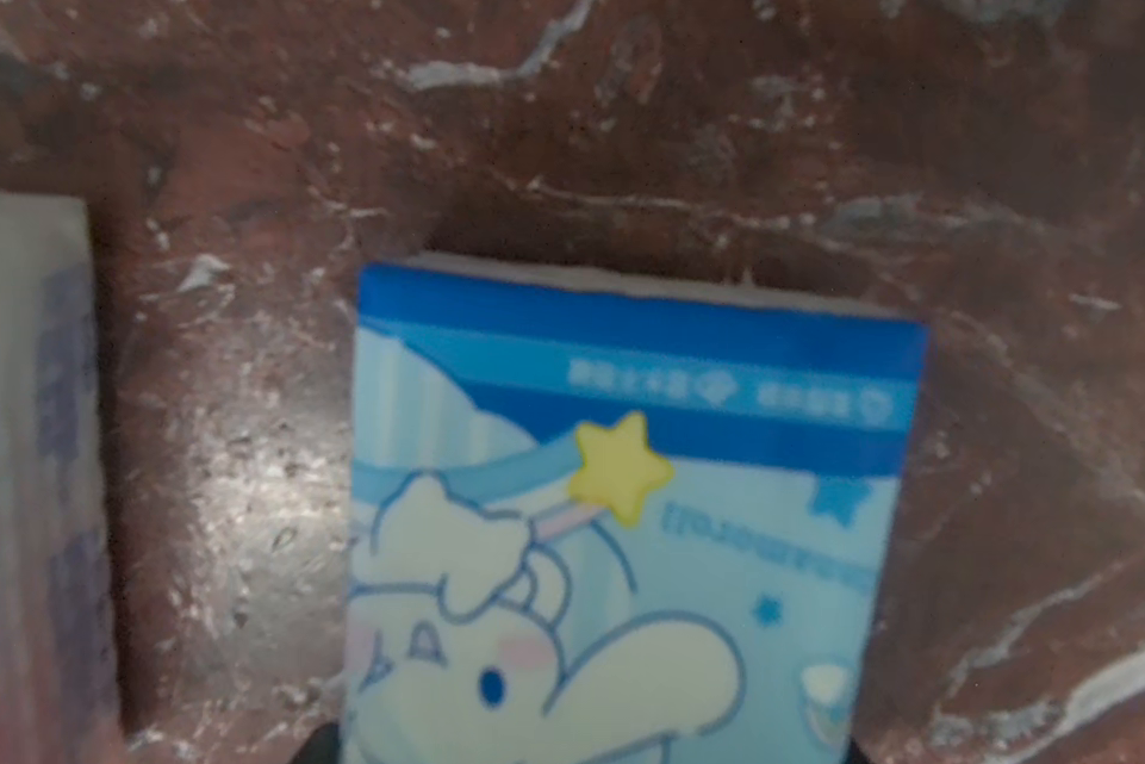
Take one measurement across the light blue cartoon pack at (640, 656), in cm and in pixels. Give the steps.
Physical size ≈ 4.6 cm
Opposite edges: (347, 642), (858, 667)
Size in the image = √((858 - 347)² + (667 - 642)²) = 512 px
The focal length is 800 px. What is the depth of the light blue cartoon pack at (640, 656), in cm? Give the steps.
Depth = focal length · physical size / size in the image = 800 · 4.6 / 512 = 7.2 cm
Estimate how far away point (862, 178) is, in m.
0.096
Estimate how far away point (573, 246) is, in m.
0.098
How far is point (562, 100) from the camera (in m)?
0.094
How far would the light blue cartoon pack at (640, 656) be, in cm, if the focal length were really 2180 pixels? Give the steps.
Depth = focal length · physical size / size in the image = 2180 · 4.6 / 512 = 19.6 cm
